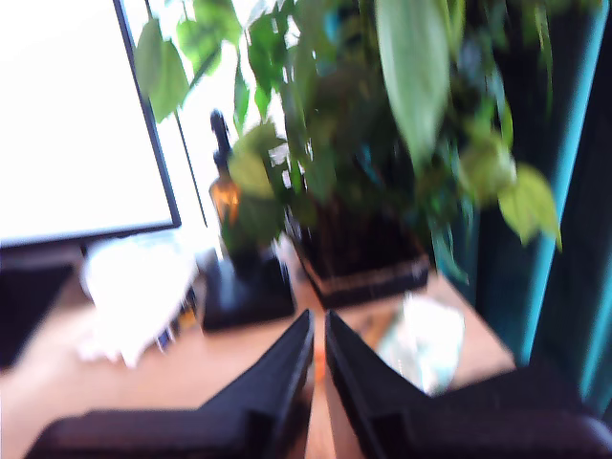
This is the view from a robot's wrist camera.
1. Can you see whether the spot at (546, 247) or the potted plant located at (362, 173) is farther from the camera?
spot at (546, 247)
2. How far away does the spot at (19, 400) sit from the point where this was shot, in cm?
40.0
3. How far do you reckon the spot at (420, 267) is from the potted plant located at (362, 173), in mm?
118
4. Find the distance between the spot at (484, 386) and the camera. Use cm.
32.8
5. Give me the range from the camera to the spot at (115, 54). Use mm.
338
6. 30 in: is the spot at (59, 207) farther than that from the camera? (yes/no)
No.
